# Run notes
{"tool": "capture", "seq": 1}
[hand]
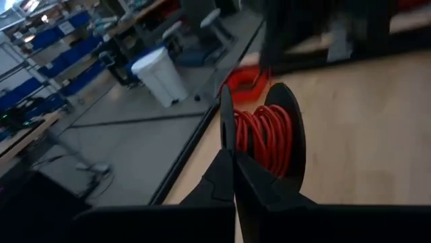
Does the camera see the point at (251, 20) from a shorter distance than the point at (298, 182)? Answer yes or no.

no

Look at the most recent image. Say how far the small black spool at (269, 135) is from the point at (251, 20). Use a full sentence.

The point at (251, 20) lies at a distance from the small black spool at (269, 135) of about 12.9 feet.

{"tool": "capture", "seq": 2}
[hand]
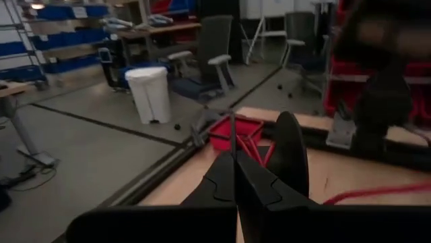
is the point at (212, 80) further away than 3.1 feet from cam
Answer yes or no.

yes

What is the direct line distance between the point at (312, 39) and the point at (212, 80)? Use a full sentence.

The point at (212, 80) lies at a distance from the point at (312, 39) of about 4.9 feet.

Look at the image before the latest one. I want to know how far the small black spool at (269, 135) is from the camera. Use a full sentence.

The z-distance from the camera to the small black spool at (269, 135) is 0.4 feet.

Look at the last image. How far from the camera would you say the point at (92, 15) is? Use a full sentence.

The depth of the point at (92, 15) is 16.0 feet.

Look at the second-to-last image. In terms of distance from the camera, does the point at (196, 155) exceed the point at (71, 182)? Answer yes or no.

no

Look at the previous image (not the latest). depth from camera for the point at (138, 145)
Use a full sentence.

The picture puts the point at (138, 145) at a depth of 7.8 feet.

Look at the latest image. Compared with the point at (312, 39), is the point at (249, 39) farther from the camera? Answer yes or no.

yes

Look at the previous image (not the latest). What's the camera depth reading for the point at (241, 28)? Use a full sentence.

Along the camera's viewing axis, the point at (241, 28) is 11.7 feet out.

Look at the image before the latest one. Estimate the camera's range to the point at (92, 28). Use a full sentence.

In camera coordinates, the point at (92, 28) has a depth of 10.8 feet.

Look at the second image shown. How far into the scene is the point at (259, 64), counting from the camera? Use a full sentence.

In camera coordinates, the point at (259, 64) has a depth of 15.0 feet.

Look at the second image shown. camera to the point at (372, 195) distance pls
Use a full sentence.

The camera depth at the point at (372, 195) is 1.3 feet.

